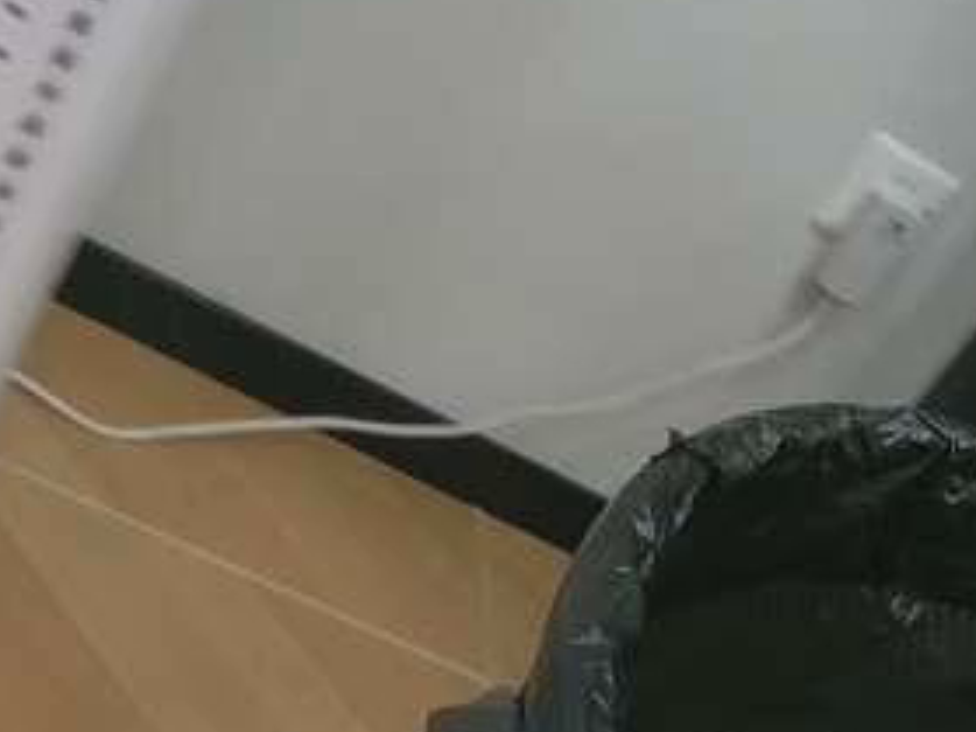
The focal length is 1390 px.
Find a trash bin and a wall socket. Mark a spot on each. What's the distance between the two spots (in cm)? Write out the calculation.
Trash bin: pixel (900, 590), depth: about 28.0 cm
Wall socket: pixel (893, 194), depth: about 106.0 cm
Difference in the image plane: about 31.4 cm
Depth difference = 106.0 - 28.0 = 78.0 cm
Total distance = sqrt(difference in the image plane^2 + depth difference^2) = sqrt(31.4^2 + 78.0^2) = 84.1 cm
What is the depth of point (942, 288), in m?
1.109
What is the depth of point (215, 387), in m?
1.095
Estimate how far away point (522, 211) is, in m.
1.067
